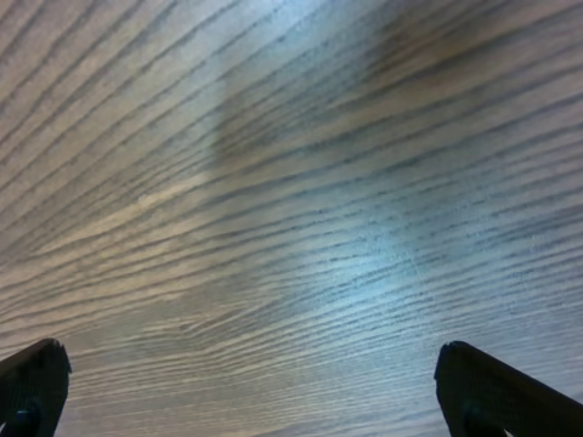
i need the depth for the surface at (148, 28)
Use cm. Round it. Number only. 14
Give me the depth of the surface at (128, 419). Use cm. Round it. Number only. 27
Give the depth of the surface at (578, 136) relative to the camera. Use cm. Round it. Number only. 14
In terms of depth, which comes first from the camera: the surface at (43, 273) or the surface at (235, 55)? surface at (235, 55)
